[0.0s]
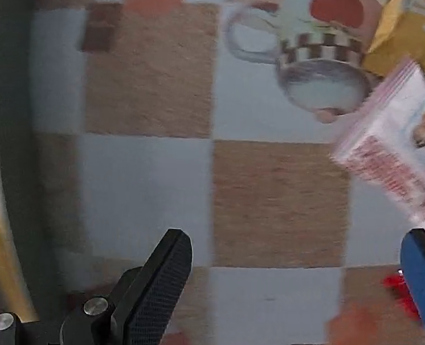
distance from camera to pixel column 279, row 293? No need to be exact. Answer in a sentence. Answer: Pixel column 279, row 293 lies at roughly 0.18 metres from the camera.
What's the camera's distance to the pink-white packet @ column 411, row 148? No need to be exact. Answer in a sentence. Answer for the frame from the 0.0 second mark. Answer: The z-distance from the camera to the pink-white packet @ column 411, row 148 is 0.15 metres.
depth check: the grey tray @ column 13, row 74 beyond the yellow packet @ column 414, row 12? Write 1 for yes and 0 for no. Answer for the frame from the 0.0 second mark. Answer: 1
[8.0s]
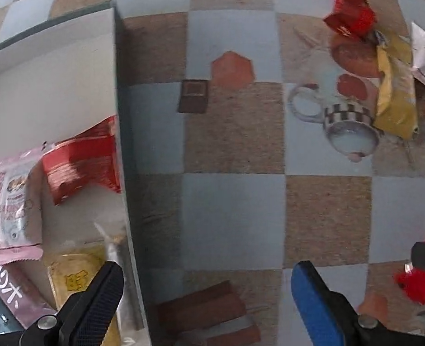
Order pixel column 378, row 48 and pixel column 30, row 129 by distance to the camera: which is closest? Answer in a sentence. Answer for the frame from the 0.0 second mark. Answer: Between pixel column 378, row 48 and pixel column 30, row 129, the one closer to the camera is pixel column 378, row 48.
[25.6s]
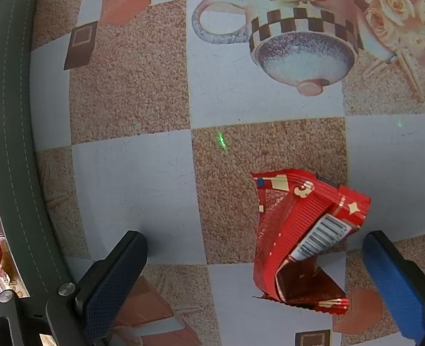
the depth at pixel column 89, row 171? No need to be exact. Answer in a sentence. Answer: From where the picture was taken, pixel column 89, row 171 is about 0.15 metres away.
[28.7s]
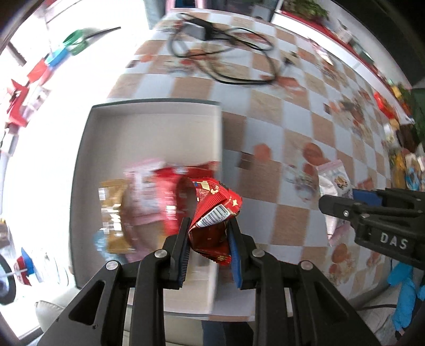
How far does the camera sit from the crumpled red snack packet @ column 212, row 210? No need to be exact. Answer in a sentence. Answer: The depth of the crumpled red snack packet @ column 212, row 210 is 0.10 metres.
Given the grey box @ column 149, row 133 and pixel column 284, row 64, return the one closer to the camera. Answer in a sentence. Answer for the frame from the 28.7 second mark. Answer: Of the grey box @ column 149, row 133 and pixel column 284, row 64, the shallower in depth is the grey box @ column 149, row 133.
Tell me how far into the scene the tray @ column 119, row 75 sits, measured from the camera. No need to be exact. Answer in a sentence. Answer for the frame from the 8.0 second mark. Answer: Along the camera's viewing axis, the tray @ column 119, row 75 is 0.17 metres out.
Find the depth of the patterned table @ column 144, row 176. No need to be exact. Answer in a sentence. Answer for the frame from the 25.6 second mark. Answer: The z-distance from the camera to the patterned table @ column 144, row 176 is 0.14 metres.
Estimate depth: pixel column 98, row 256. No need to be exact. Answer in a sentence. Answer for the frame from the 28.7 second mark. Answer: From where the picture was taken, pixel column 98, row 256 is about 0.18 metres away.
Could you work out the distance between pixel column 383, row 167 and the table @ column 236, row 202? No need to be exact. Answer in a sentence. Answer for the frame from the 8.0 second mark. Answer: The estimated distance from the table @ column 236, row 202 to pixel column 383, row 167 is 0.10 metres.
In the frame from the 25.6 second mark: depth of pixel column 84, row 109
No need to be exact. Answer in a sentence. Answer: Seen from the camera, pixel column 84, row 109 lies at a depth of 0.14 metres.
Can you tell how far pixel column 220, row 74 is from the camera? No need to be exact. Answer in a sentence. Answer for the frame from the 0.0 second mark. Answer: The distance between the lens and pixel column 220, row 74 is 0.17 metres.
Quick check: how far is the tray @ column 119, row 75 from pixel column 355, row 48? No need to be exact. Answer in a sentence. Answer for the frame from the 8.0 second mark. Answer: The distance separating the tray @ column 119, row 75 and pixel column 355, row 48 is roughly 0.16 metres.
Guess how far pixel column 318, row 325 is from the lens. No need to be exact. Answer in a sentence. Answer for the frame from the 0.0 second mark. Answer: The distance from the camera to pixel column 318, row 325 is 0.18 metres.
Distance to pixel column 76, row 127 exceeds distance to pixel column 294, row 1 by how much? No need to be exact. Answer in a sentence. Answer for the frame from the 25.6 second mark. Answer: The difference in camera distance, pixel column 76, row 127 minus pixel column 294, row 1, is 0.04 metres.
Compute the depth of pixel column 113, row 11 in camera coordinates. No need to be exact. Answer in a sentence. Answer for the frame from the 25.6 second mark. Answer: As far as I can tell, pixel column 113, row 11 is 0.13 metres from the camera.
